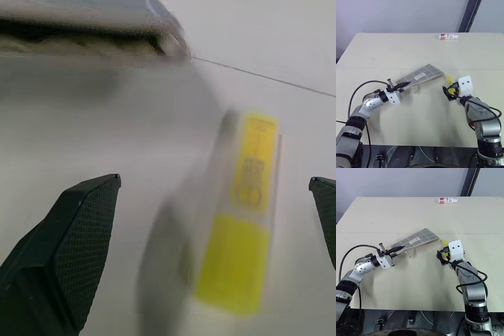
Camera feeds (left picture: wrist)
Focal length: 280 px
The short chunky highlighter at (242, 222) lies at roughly 5.2 in from the camera.
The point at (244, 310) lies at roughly 4.3 in from the camera.
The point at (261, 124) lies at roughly 7.0 in from the camera.
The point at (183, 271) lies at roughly 4.7 in from the camera.
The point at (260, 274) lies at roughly 4.6 in from the camera.
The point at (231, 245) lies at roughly 4.9 in from the camera.
